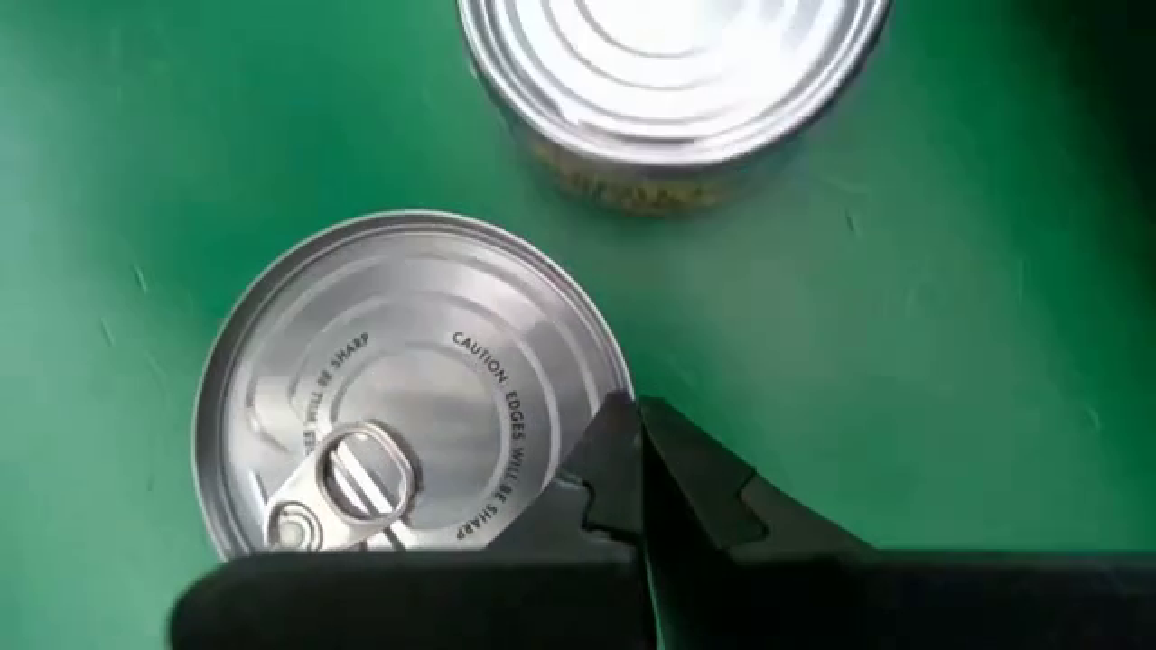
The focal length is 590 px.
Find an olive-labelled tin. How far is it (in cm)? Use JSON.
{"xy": [416, 340], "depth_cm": 11.0}
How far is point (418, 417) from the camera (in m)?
0.11
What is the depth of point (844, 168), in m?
0.13
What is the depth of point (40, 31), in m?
0.14
